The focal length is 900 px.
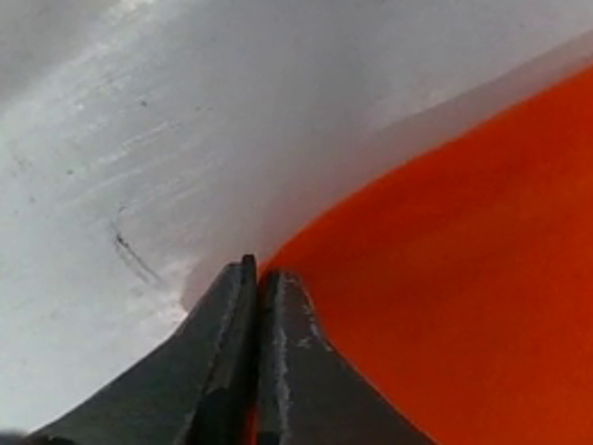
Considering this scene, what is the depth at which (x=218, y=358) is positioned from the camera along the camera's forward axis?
0.334ft

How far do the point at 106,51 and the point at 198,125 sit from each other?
2.0 cm

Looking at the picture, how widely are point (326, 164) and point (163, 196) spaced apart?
1.17 inches

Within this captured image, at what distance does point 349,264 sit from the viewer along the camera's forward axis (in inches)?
6.50

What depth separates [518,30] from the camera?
150 millimetres

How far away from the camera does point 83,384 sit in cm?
17.7

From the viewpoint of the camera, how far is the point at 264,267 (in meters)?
0.166

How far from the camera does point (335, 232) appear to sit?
0.535 ft

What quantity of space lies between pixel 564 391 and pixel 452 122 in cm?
5.9

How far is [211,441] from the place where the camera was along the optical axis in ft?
0.268

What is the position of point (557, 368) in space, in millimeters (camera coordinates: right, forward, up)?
(50, 173, -28)

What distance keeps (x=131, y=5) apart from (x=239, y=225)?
0.142 ft

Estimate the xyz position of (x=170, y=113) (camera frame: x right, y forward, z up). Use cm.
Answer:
(-2.2, 15.6, 1.9)

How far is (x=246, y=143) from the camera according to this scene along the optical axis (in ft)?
0.518

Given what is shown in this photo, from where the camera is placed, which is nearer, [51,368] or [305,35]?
[305,35]

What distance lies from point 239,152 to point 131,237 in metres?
0.026

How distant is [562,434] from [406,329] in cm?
3.9

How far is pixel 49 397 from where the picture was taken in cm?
17.8

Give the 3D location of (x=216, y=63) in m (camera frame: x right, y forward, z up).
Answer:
(-0.014, 0.152, 0.027)
